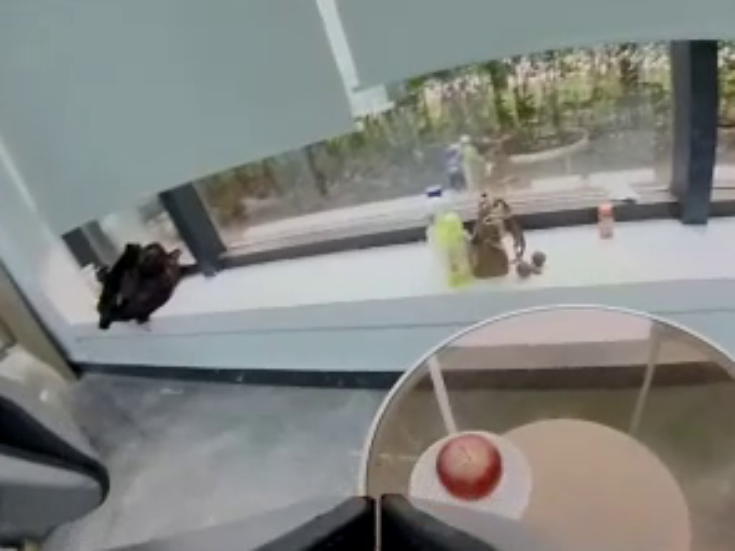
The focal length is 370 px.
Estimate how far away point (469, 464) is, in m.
0.420
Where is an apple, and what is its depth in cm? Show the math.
Position in the image: (469, 467)
Edge pixels: (437, 467), (502, 467)
Apparent size = 502 - 437 = 65 px
Real size ≈ 7.8 cm
Distance = focal length · real size / apparent size = 370 · 7.8 / 65 = 44.4 cm
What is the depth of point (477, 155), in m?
1.106
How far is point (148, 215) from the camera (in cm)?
163.3
